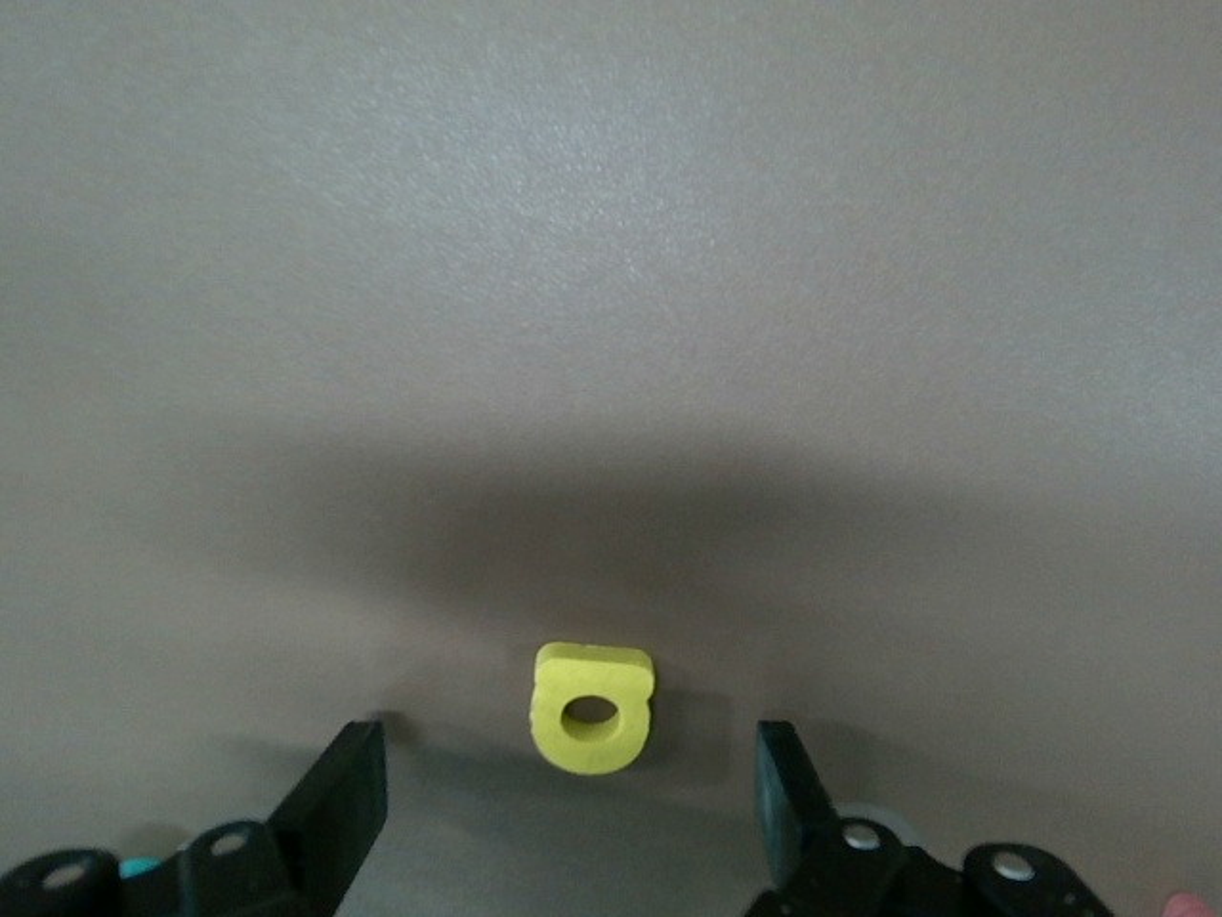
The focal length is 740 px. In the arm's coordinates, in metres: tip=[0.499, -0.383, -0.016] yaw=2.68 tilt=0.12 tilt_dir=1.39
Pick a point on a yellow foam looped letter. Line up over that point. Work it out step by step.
Yellow foam looped letter: pixel (569, 669)
Spot straight below the gripper: (570, 746)
Gap right in the image: about 0.001 m
Gap up in the image: about 0.026 m
Image right, in the arm's axes = (cos(yaw), sin(yaw)) = (cos(2.68), sin(2.68)) = (-0.895, 0.445)
Image up, in the arm's axes = (-sin(yaw), cos(yaw)) = (-0.445, -0.895)
Move = gap right * image right + gap up * image up = 0.001 * (-0.895, 0.445) + 0.026 * (-0.445, -0.895) = (-0.012, -0.023) m
Goal = tip + move = (0.499, -0.383) + (-0.012, -0.023) = (0.487, -0.406) m
Distance to move = sqrt((-0.012)^2 + (-0.023)^2) = 0.026 m
Lined up already (within 0.02 m)? 0.026 >= 0.02, so no
